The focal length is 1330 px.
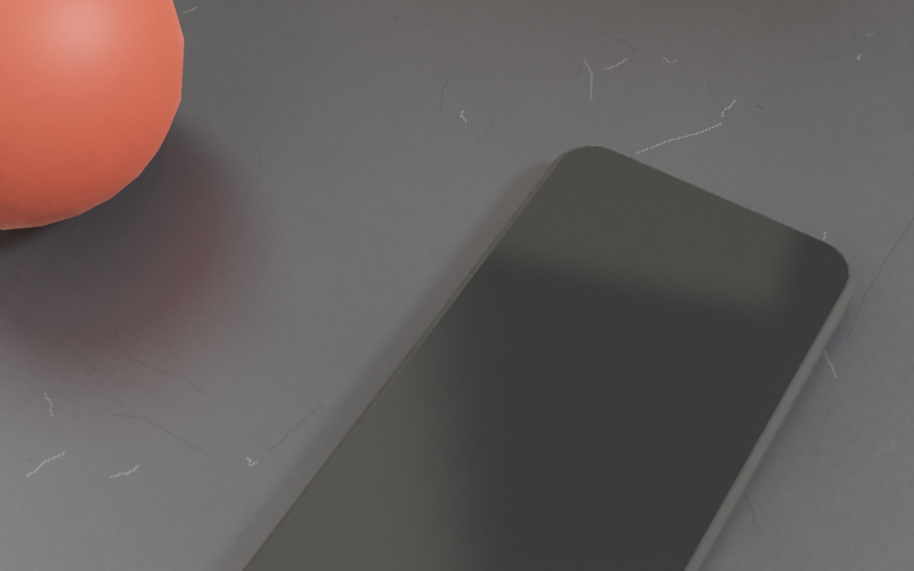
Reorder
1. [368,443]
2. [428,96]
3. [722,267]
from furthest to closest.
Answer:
1. [428,96]
2. [722,267]
3. [368,443]

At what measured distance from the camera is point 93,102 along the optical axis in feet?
0.89

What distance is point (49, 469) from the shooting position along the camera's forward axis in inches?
10.83

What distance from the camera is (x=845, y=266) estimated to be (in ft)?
0.94

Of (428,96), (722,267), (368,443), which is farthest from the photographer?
(428,96)

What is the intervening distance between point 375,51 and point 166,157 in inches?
2.39

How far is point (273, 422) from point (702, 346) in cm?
9.1

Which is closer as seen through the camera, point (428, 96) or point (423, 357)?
point (423, 357)

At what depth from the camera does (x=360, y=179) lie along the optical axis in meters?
0.32

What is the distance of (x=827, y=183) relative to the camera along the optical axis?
31.0 cm

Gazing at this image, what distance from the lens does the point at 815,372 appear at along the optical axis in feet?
0.92

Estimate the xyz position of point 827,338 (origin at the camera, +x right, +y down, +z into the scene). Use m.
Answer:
(0.078, 0.011, 0.278)

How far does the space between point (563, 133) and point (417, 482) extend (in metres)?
0.10

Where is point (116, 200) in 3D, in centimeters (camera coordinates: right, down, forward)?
(-8.1, -2.0, 31.6)

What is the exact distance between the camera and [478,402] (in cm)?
27.0

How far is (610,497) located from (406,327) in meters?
0.06

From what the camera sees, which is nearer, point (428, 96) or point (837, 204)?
point (837, 204)

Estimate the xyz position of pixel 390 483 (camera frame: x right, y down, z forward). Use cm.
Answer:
(-1.3, 3.9, 26.1)

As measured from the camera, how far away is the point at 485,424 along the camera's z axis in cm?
26.7

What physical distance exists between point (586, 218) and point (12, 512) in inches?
5.39

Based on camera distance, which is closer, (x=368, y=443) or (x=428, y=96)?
(x=368, y=443)

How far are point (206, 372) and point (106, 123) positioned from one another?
0.187 feet

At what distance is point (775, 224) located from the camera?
29.3cm
